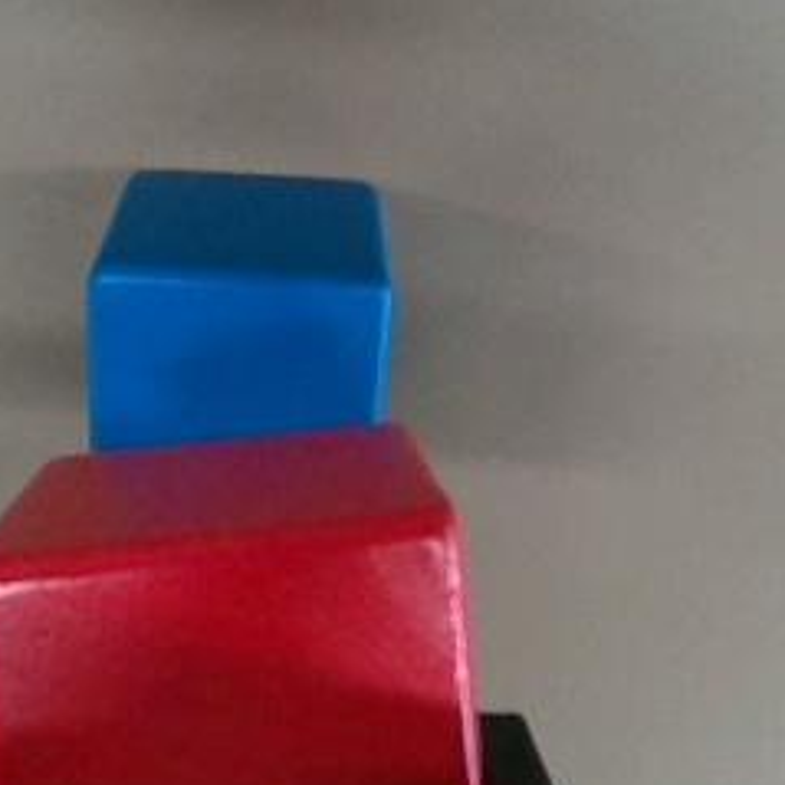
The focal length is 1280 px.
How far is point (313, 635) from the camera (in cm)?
12.9
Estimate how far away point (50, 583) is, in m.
0.128
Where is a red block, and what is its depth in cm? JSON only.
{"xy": [224, 717], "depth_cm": 12.8}
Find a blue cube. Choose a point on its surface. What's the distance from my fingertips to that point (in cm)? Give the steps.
Where the fingertips would meet: at (262, 773), depth: about 16.4 cm
Blue cube: at (241, 307), depth: about 20.7 cm
Ahead = object depth - fingertip depth = 20.7 - 16.4 = 4.3 cm
Right of the fingertips: about -0.6 cm
Down from the fingertips: about -6.0 cm
Distance = sqrt(ahead^2 + right^2 + down^2) = sqrt(4.3^2 + (-0.6)^2 + (-6.0)^2) = 7.4 cm
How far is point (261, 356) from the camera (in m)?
0.210
